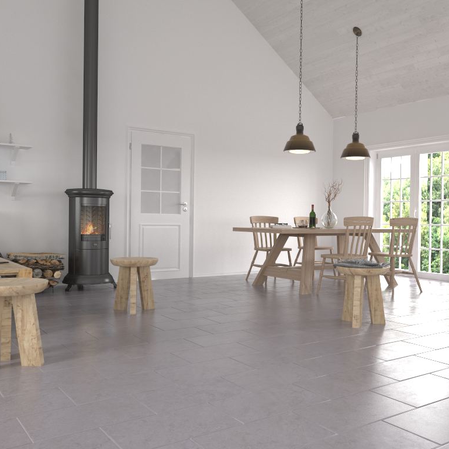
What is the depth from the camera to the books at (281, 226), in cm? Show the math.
Opposite edges: (270, 227), (291, 226)
Real size parallel to the image plane ≈ 25.9 cm
Apparent size = √((291 - 270)² + (227 - 226)²) = 21 px
Focal length ≈ 520 px
Distance = focal length · real size / apparent size = 520 · 25.9 / 21 = 641.3 cm
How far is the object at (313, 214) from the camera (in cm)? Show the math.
Opposite edges: (313, 204), (312, 228)
Real size parallel to the image plane ≈ 29.9 cm
Apparent size = √((313 - 312)² + (228 - 204)²) = 24 px
Distance = focal length · real size / apparent size = 520 · 29.9 / 24 = 647.8 cm
